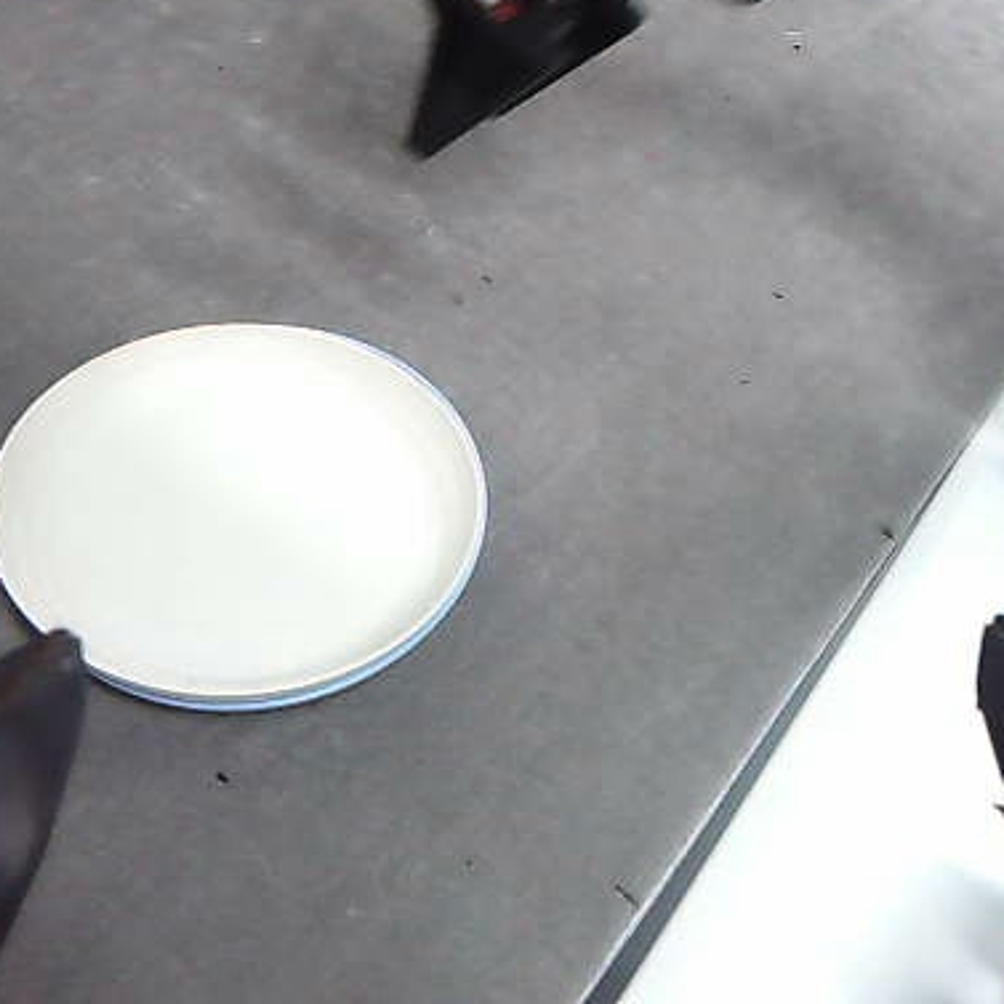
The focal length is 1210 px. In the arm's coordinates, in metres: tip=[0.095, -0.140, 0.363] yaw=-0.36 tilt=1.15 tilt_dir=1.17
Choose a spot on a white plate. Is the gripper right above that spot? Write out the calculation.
White plate: pixel (241, 509)
Where the gripper would land: below the image
Error right in the image ≈ -0.109 m
Error up in the image ≈ 0.272 m
Image right, in the arm's axes = (cos(yaw), sin(yaw)) = (cos(-0.36), sin(-0.36)) = (0.936, -0.352)
Image up, in the arm's axes = (-sin(yaw), cos(yaw)) = (0.352, 0.936)
Move = error right · image right + error up · image up = -0.109 · (0.936, -0.352) + 0.272 · (0.352, 0.936) = (-0.006, 0.293) m
New position = tip + move = (0.095, -0.140) + (-0.006, 0.293) = (0.089, 0.153) m
Length of the move = √((-0.006)² + 0.293²) = 0.293 m
Lined up (within 0.02 m)? 0.293 ≥ 0.02, so no
